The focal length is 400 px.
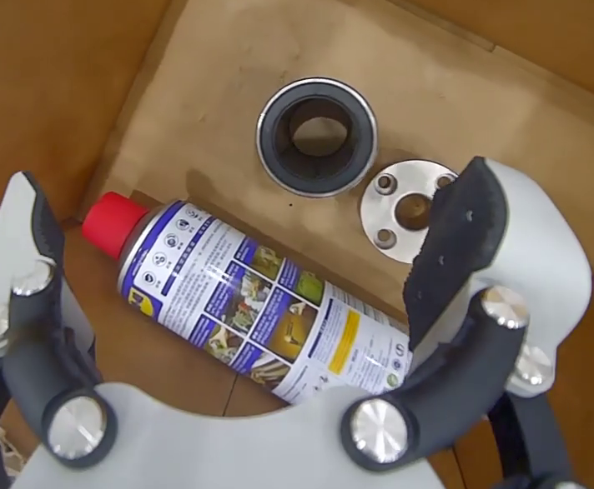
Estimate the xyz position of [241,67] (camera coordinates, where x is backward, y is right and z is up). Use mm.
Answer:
(-222, -34, 104)

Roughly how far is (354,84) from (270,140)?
0.06m

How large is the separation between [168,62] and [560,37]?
20.3 cm

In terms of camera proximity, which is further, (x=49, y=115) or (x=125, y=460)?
(x=49, y=115)

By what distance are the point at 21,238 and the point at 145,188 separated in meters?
0.17

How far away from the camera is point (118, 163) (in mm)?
249

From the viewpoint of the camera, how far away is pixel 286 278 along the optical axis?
21.3 cm

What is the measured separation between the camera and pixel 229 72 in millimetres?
223

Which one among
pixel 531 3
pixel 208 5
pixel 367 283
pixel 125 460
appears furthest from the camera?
pixel 367 283

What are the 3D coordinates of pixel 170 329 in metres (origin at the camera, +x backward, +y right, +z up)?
(-0.217, -0.069, -0.045)

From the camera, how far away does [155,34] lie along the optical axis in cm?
21.5

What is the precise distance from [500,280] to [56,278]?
8.9 centimetres

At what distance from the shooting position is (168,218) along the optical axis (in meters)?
0.20

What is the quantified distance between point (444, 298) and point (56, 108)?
0.18 m

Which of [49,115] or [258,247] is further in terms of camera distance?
[258,247]

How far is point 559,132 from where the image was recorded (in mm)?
219

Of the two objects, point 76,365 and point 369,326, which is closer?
point 76,365

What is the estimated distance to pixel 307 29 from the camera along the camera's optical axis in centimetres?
21.2

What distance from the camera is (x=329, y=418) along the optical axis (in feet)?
0.21

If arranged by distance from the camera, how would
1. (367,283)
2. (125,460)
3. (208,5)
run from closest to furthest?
(125,460), (208,5), (367,283)

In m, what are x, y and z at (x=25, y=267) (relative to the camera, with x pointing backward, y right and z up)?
(-0.083, -0.060, -0.006)

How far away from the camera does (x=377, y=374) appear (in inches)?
8.22

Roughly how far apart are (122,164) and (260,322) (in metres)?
0.14
